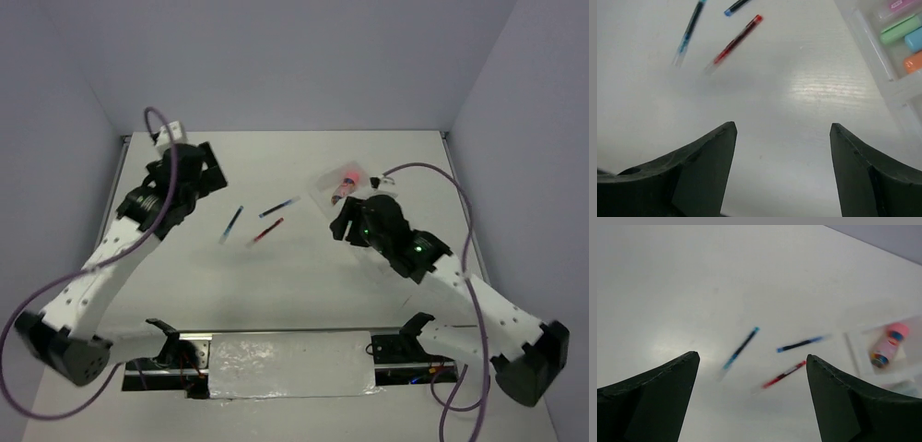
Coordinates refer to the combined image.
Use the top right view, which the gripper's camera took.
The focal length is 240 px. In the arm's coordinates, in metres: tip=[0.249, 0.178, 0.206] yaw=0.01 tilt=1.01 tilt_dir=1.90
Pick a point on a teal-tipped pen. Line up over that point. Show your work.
Teal-tipped pen: pixel (690, 23)
Spot straight below the gripper: (854, 120)
Offset right in the image ≈ -0.294 m
Offset up in the image ≈ 0.174 m
Image right, in the arm's axes = (cos(yaw), sin(yaw)) = (cos(0.01), sin(0.01)) = (1.000, 0.010)
Image up, in the arm's axes = (-sin(yaw), cos(yaw)) = (-0.010, 1.000)
Move = offset right · image right + offset up · image up = -0.294 · (1.000, 0.010) + 0.174 · (-0.010, 1.000) = (-0.296, 0.171) m
Target = tip + move = (0.249, 0.178) + (-0.296, 0.171) = (-0.047, 0.349) m
Distance to move = √((-0.296)² + 0.171²) = 0.342 m
Lined up before the move (within 0.02 m)? 0.342 ≥ 0.02, so no
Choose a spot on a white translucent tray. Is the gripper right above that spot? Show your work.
White translucent tray: pixel (898, 84)
Spot straight below the gripper: (854, 120)
Offset right in the image ≈ 0.058 m
Offset up in the image ≈ 0.039 m
Image right, in the arm's axes = (cos(yaw), sin(yaw)) = (cos(0.01), sin(0.01)) = (1.000, 0.010)
Image up, in the arm's axes = (-sin(yaw), cos(yaw)) = (-0.010, 1.000)
Move = offset right · image right + offset up · image up = 0.058 · (1.000, 0.010) + 0.039 · (-0.010, 1.000) = (0.058, 0.040) m
Target = tip + move = (0.249, 0.178) + (0.058, 0.040) = (0.307, 0.218) m
Distance to move = √(0.058² + 0.040²) = 0.070 m
Lined up (within 0.02 m)? 0.070 ≥ 0.02, so no
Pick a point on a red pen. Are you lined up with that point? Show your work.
Red pen: pixel (735, 42)
Spot straight below the gripper: (854, 120)
Offset right in the image ≈ -0.191 m
Offset up in the image ≈ 0.126 m
Image right, in the arm's axes = (cos(yaw), sin(yaw)) = (cos(0.01), sin(0.01)) = (1.000, 0.010)
Image up, in the arm's axes = (-sin(yaw), cos(yaw)) = (-0.010, 1.000)
Move = offset right · image right + offset up · image up = -0.191 · (1.000, 0.010) + 0.126 · (-0.010, 1.000) = (-0.192, 0.124) m
Target = tip + move = (0.249, 0.178) + (-0.192, 0.124) = (0.057, 0.302) m
Distance to move = √((-0.192)² + 0.124²) = 0.229 m
Lined up (within 0.02 m)? 0.229 ≥ 0.02, so no
